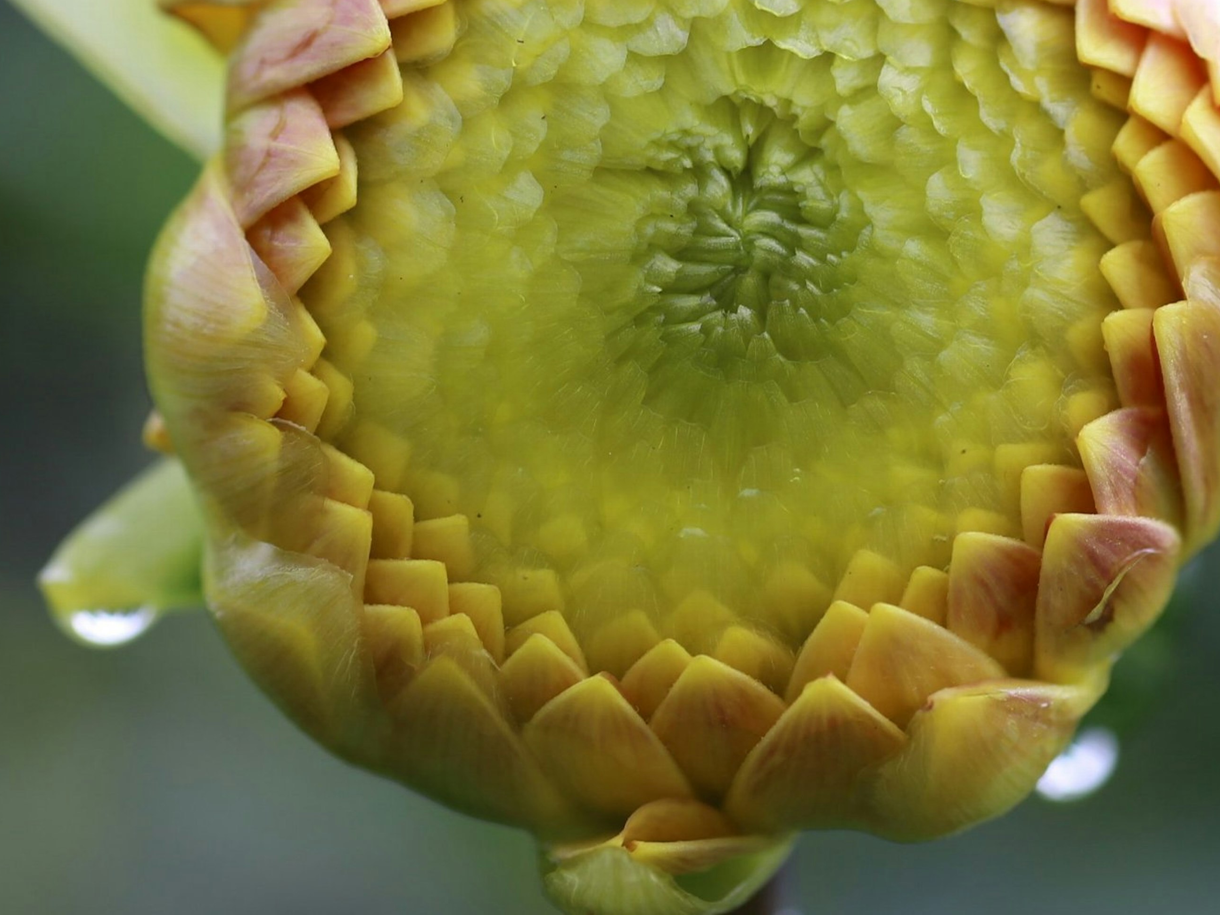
I'd like the distance from the camera to the textured flower core @ (721,254). Measure in cm.
7.5 cm
